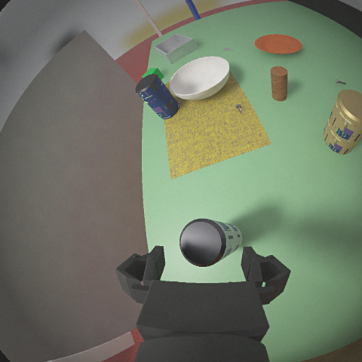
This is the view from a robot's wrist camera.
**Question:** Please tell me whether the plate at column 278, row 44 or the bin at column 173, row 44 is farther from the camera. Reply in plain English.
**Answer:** Of the plate at column 278, row 44 and the bin at column 173, row 44, the camera is farther from the bin.

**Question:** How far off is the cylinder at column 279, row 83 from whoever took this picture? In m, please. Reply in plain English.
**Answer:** From the viewpoint of this photo, the cylinder at column 279, row 83 is 0.25 meters away.

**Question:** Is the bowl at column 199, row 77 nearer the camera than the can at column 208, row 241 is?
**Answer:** No

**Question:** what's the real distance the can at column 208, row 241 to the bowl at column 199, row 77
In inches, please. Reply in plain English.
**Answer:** The Euclidean distance from the can at column 208, row 241 to the bowl at column 199, row 77 measures 18 inches.

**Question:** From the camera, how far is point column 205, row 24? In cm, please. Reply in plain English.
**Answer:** The estimated depth of point column 205, row 24 from the camera is 60 centimeters.

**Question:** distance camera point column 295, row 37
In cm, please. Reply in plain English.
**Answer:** Point column 295, row 37 has a depth from the camera of 32 centimeters.

